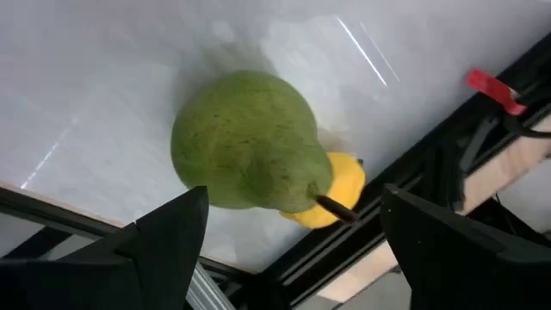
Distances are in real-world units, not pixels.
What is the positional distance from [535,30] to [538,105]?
6.3 centimetres

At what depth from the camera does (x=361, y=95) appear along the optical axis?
0.215 m

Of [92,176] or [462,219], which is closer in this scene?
[462,219]

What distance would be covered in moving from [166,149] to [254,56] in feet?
0.300

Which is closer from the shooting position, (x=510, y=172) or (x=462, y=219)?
(x=462, y=219)

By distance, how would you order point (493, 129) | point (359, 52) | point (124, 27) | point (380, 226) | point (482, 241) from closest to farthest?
point (482, 241), point (124, 27), point (359, 52), point (493, 129), point (380, 226)

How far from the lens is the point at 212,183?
149 millimetres

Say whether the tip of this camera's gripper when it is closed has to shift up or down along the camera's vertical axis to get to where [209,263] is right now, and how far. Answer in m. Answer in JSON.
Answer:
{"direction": "down", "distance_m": 0.090}

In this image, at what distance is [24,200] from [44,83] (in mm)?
90

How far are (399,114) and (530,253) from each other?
19.2 cm

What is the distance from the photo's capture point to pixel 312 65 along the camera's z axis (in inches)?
7.59

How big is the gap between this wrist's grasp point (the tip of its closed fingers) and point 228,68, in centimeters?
11.0

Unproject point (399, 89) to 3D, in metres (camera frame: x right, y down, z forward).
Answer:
(0.100, -0.052, 0.220)

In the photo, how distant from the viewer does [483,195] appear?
0.325 metres

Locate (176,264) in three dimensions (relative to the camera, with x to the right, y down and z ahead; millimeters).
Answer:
(-27, 30, 77)

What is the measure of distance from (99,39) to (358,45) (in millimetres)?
161

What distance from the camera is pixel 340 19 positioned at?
17.9 cm

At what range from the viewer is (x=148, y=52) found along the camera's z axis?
0.538 ft

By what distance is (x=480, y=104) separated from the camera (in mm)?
235

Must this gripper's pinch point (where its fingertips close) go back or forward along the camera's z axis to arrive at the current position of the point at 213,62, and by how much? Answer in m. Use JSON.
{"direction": "forward", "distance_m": 0.067}

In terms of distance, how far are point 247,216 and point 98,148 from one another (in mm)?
135

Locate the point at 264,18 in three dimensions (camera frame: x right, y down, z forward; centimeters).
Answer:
(-0.5, -8.3, 16.9)

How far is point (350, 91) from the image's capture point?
21.1 centimetres

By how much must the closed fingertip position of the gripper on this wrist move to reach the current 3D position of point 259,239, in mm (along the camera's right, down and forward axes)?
(-24, 68, 176)

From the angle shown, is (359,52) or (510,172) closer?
(359,52)

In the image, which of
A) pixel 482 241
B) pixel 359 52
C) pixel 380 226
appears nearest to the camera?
pixel 482 241

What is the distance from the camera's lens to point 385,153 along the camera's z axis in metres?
0.255
